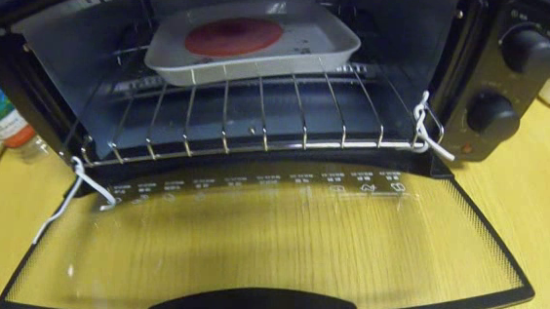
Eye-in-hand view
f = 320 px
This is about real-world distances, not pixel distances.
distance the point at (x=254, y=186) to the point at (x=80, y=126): 14 cm
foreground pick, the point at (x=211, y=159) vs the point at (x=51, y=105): the point at (x=51, y=105)
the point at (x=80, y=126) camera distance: 20 cm
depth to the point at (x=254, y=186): 23 cm
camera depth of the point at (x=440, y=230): 21 cm
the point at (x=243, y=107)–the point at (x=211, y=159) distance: 7 cm
